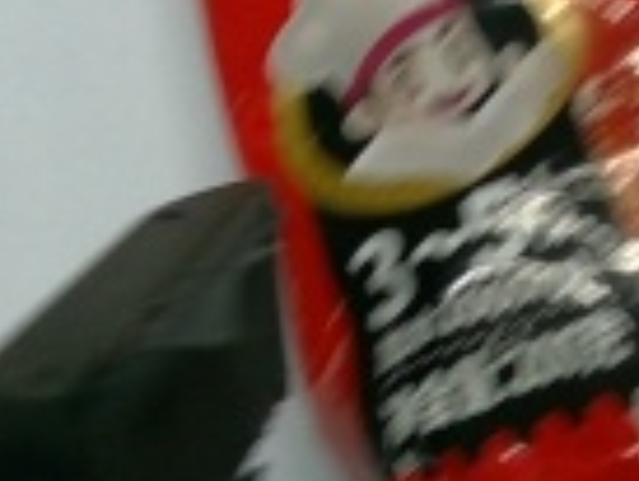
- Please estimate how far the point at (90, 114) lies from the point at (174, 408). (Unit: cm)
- 11.0 centimeters
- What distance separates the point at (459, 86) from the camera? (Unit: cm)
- 11.5 centimeters
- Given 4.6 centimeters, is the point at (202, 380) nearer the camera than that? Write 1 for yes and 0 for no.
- 0
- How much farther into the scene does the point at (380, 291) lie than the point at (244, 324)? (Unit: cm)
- 2.3 centimeters
